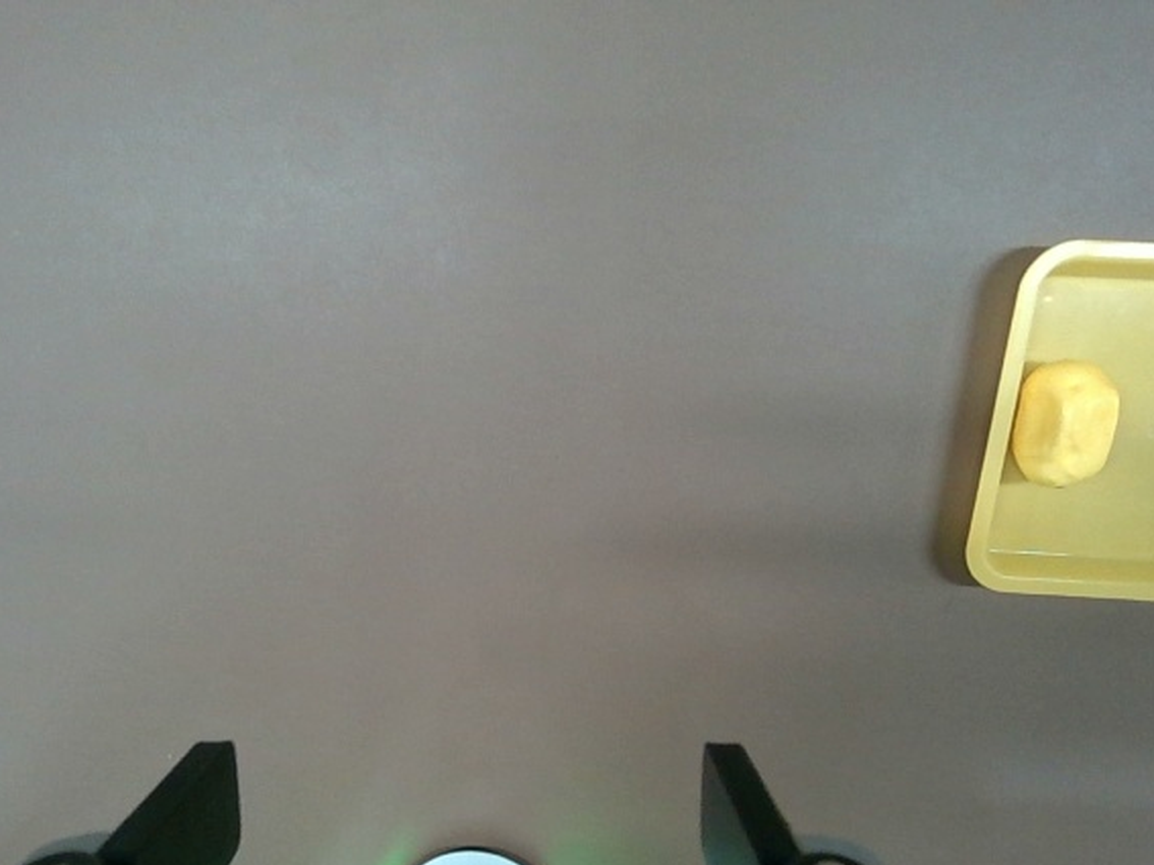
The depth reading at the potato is fifty-five centimetres.
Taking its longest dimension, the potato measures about nine centimetres.
